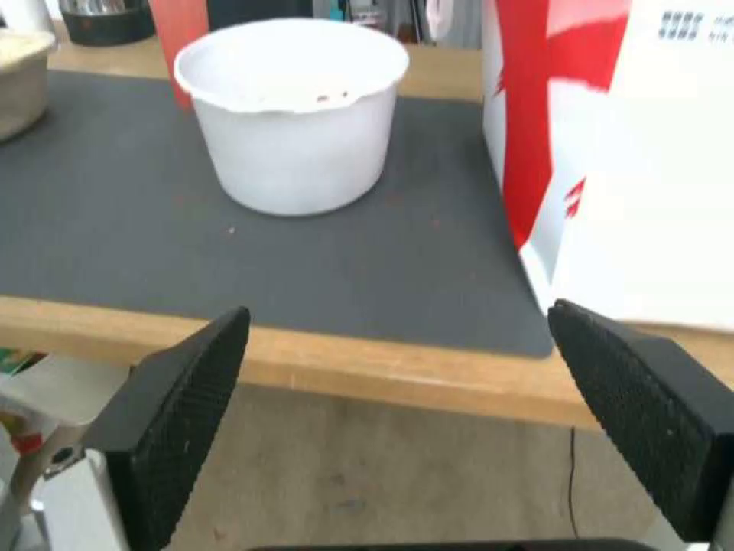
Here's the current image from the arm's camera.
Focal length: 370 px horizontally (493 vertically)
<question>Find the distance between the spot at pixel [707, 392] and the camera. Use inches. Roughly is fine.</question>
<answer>3 in or so.</answer>
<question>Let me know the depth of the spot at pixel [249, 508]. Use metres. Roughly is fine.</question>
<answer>Around 0.98 m.</answer>
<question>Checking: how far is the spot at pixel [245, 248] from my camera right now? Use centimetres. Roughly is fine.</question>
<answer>34 cm from the camera.</answer>
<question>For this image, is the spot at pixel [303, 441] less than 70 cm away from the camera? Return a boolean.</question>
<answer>false</answer>
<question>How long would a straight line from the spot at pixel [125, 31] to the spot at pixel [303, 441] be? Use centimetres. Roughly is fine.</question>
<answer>About 87 cm apart.</answer>
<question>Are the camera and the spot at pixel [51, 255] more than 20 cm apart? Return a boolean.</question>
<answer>true</answer>
